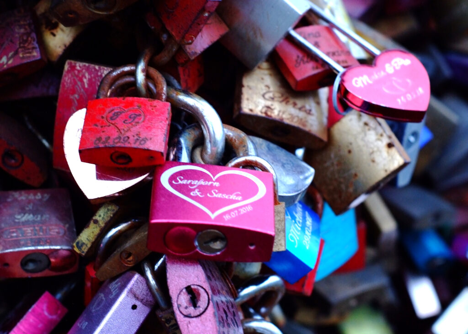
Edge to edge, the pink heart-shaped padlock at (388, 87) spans 3.5 centimetres.
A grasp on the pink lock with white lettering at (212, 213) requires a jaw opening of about 3.9 centimetres.
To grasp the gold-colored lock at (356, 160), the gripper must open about 3.9 centimetres.
